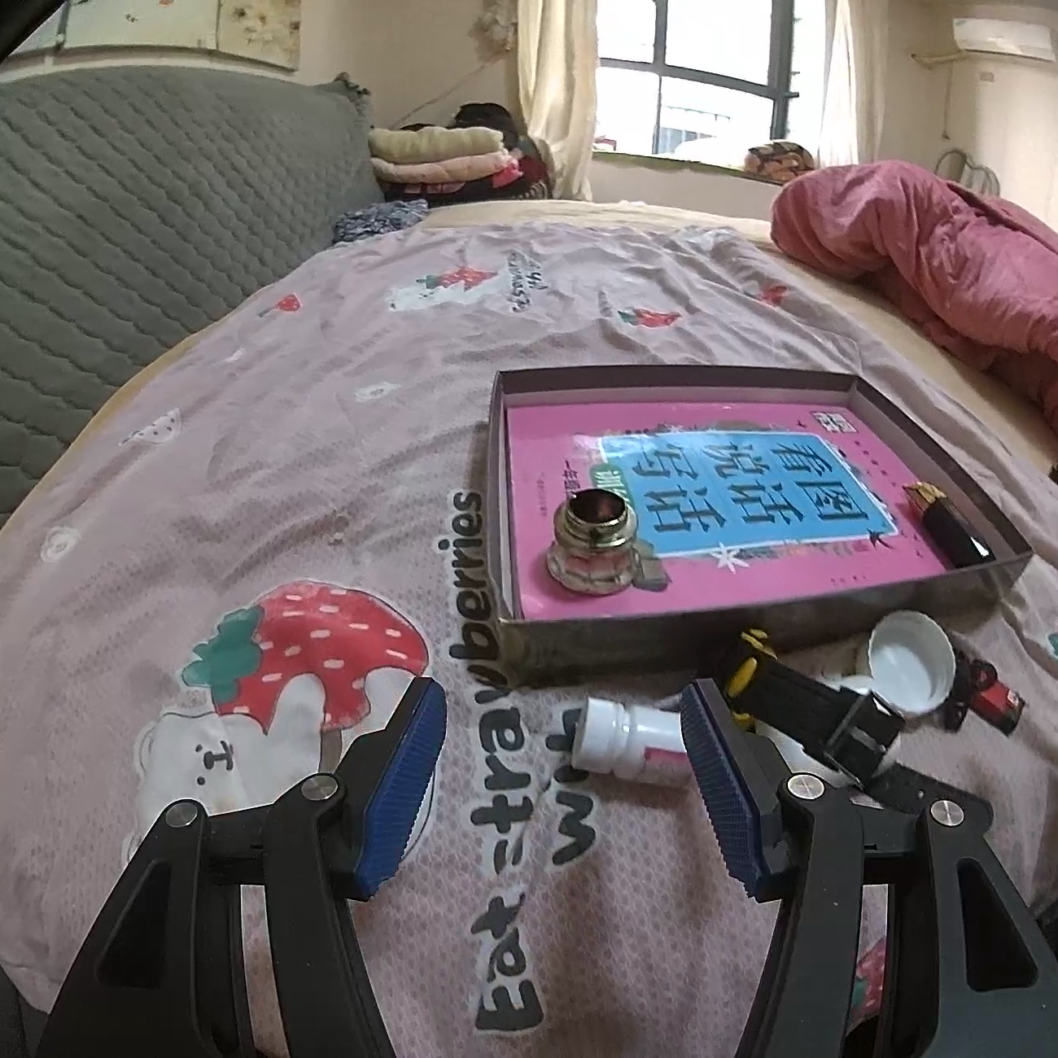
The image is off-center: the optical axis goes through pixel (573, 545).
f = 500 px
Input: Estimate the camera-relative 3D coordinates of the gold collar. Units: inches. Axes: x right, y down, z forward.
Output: [0.5, -0.3, 8.3]
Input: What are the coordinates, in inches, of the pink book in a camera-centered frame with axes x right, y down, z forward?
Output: [3.2, -1.6, 11.1]
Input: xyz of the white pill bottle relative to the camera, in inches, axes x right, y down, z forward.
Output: [0.8, 2.3, 6.2]
